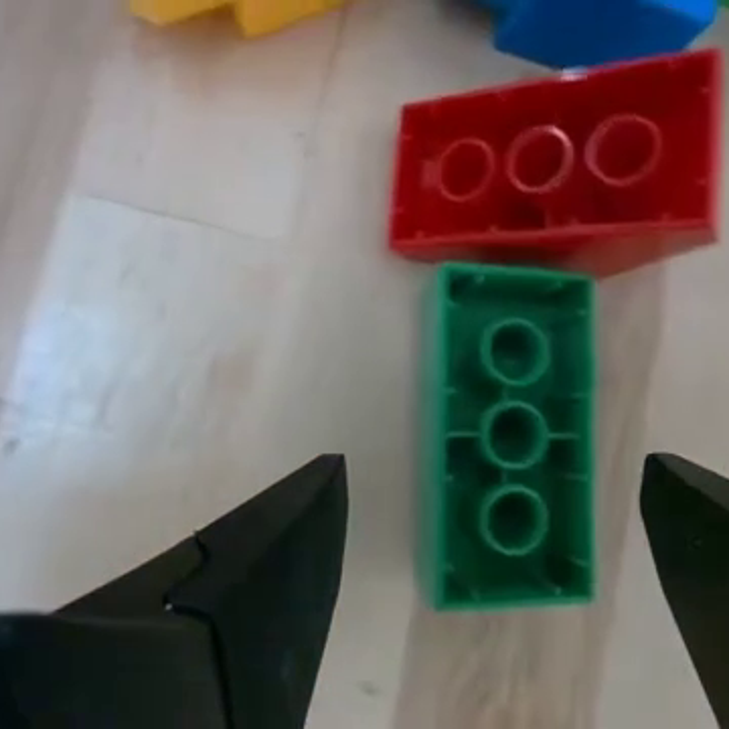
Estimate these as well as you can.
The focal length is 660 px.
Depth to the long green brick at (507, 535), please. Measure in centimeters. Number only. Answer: 12.5
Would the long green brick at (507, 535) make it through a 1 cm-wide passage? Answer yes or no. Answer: No
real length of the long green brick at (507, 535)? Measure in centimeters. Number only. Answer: 6.3
